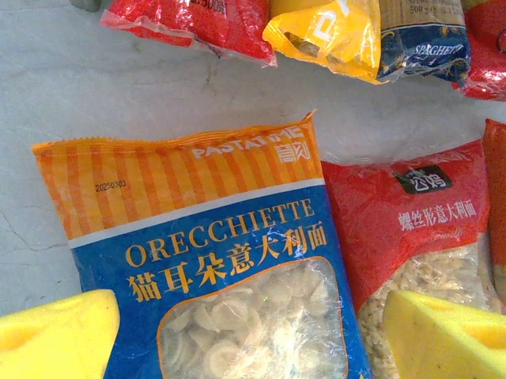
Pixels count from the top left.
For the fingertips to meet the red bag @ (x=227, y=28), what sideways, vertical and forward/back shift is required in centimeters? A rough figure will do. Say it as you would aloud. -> One centimetre to the left, eight centimetres up and eleven centimetres forward
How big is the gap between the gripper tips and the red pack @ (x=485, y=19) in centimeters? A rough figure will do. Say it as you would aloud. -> Twenty-nine centimetres
